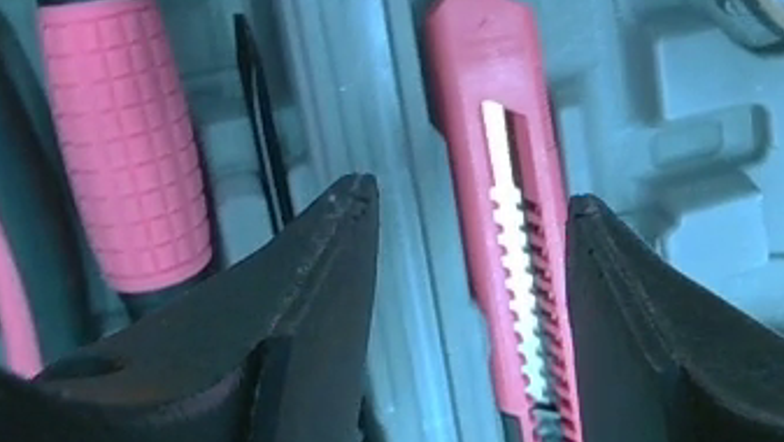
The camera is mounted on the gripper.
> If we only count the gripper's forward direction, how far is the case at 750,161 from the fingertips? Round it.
0.05 meters
